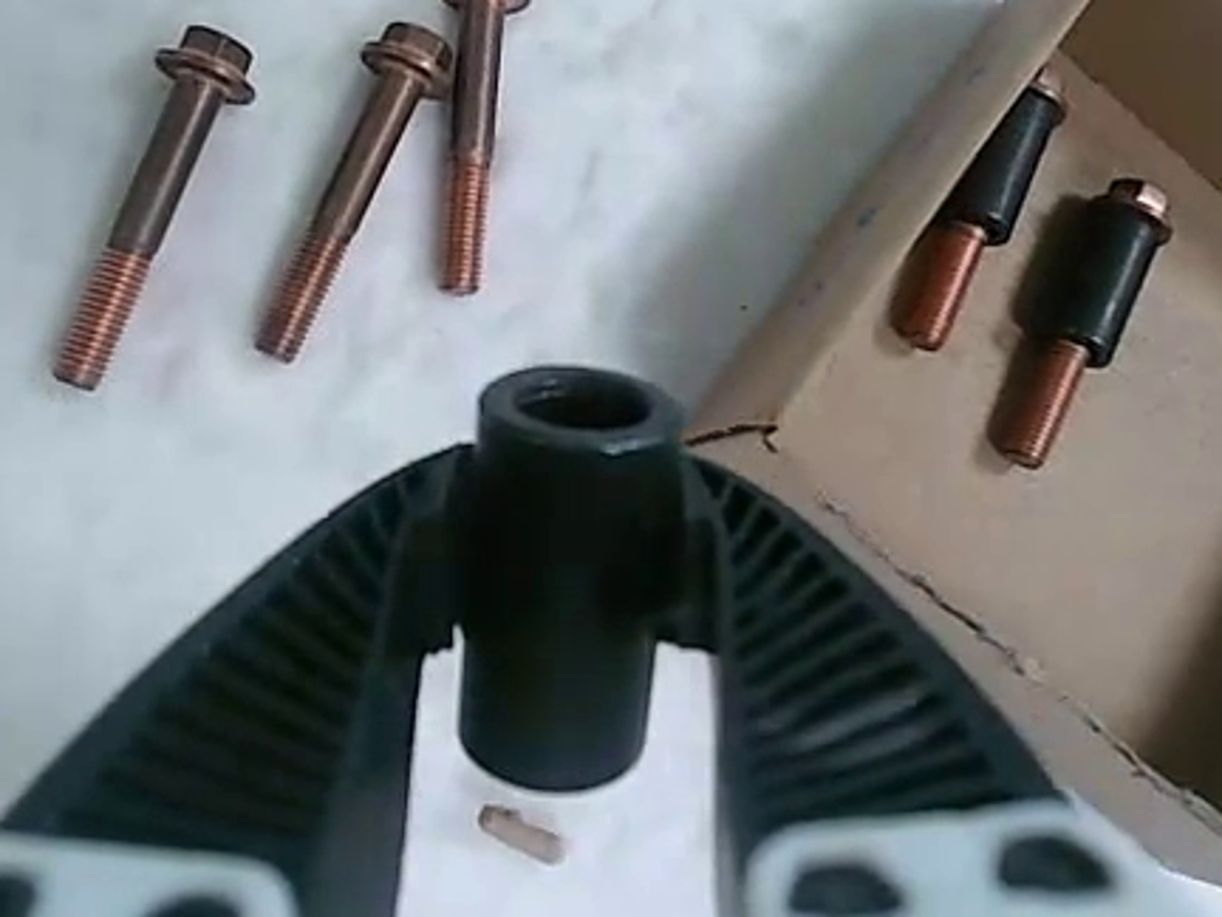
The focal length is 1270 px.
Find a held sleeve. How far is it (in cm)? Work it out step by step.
Location: (575, 590)
Opposite edges: (575, 367), (594, 789)
Size in the image = sqrt((594 - 575)**2 + (789 - 367)**2) = 422 px
Real size ~ 4.2 cm
Depth = focal length * real size / size in the image = 1270 * 4.2 / 422 = 12.6 cm
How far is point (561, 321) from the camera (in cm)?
27.8
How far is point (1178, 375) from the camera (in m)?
0.316
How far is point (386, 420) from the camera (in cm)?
26.4
